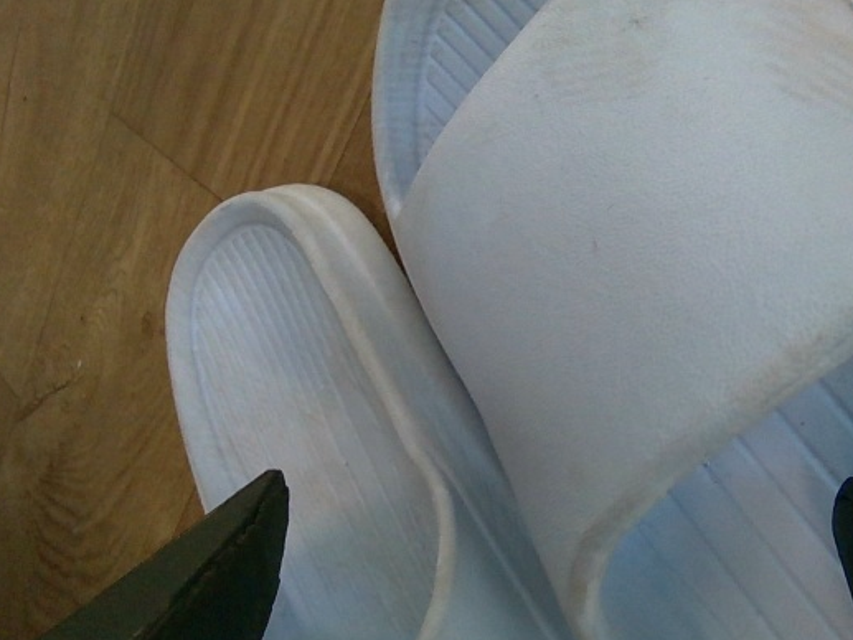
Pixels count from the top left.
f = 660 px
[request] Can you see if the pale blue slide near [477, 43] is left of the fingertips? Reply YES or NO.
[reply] YES
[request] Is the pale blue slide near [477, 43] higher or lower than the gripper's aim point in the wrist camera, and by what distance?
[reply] up 5.6 centimetres
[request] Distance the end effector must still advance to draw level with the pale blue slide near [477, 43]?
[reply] approximately 7.9 centimetres
